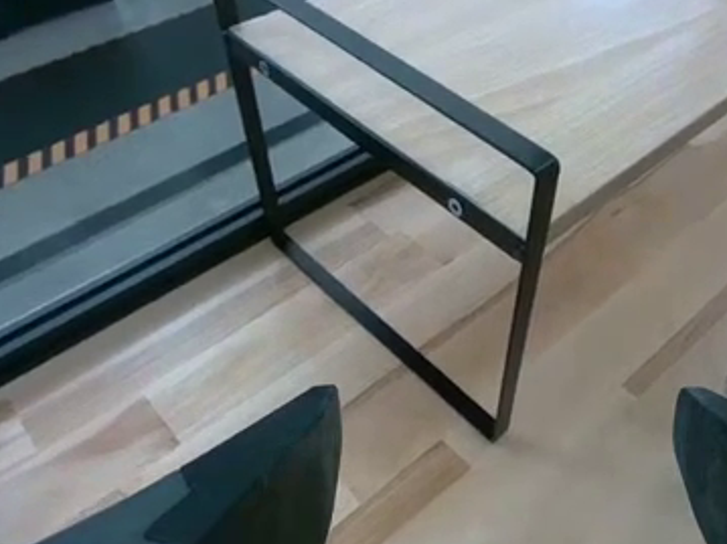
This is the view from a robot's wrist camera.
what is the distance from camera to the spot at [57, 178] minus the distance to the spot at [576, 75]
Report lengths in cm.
154.9cm
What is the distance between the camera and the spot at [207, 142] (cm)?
183.7cm
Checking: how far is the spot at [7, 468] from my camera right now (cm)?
35.5cm
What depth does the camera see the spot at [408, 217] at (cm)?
43.2cm
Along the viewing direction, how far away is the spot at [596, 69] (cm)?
26.9cm
